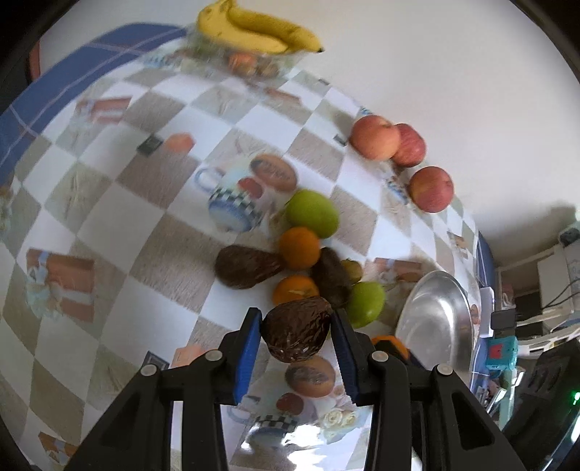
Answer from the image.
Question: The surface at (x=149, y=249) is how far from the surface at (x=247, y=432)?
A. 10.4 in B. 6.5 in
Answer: B

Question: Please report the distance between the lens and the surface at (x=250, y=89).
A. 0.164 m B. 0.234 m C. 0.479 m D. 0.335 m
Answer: B

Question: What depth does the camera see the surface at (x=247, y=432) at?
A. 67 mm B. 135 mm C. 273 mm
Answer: B

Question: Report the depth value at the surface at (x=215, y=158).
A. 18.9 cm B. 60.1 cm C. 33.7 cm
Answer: A

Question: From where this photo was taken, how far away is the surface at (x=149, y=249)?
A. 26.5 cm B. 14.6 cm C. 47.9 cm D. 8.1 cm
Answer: B

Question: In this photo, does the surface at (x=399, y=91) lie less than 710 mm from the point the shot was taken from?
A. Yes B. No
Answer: A

